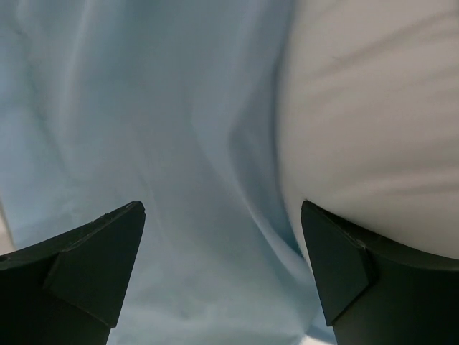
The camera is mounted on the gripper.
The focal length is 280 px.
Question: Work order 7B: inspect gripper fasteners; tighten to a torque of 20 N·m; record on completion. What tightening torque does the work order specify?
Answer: 20 N·m

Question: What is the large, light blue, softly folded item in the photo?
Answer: It is a piece of fabric.

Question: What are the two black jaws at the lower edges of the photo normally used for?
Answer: Gripping and holding objects

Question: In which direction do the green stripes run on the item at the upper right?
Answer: The item at the upper right has no green stripes; it is a plain off-white colour.

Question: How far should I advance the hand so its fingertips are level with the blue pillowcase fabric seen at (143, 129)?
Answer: I'd say 2.0 inches.

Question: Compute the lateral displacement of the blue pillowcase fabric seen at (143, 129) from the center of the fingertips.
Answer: That's 1.9 inches to the left.

